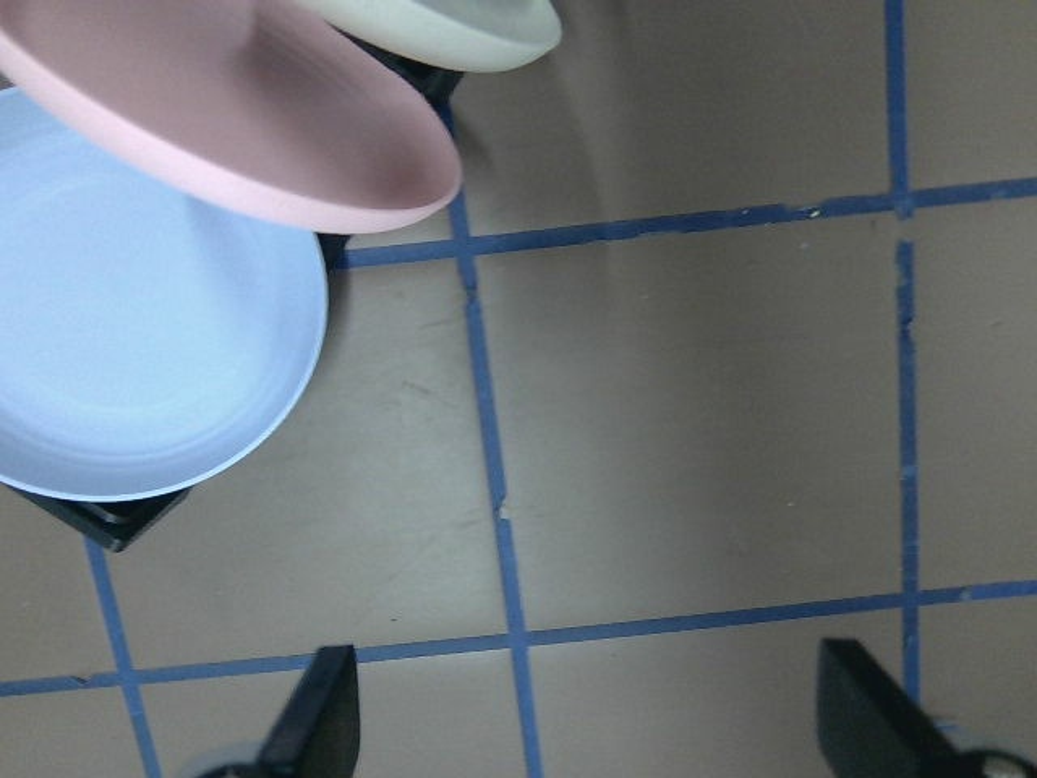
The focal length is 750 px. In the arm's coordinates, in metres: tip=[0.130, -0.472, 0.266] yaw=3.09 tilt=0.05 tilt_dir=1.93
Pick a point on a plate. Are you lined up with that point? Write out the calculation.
Plate: at (238, 101)
Where the gripper would land: (538, 417)
Offset right in the image ≈ -0.110 m
Offset up in the image ≈ 0.145 m
Image right, in the arm's axes = (cos(yaw), sin(yaw)) = (cos(3.09), sin(3.09)) = (-0.999, 0.052)
Image up, in the arm's axes = (-sin(yaw), cos(yaw)) = (-0.052, -0.999)
Move = offset right · image right + offset up · image up = -0.110 · (-0.999, 0.052) + 0.145 · (-0.052, -0.999) = (0.102, -0.151) m
Goal = tip + move = (0.130, -0.472) + (0.102, -0.151) = (0.232, -0.623) m
Length of the move = √(0.102² + (-0.151)²) = 0.182 m
Lined up (within 0.02 m)? 0.182 ≥ 0.02, so no
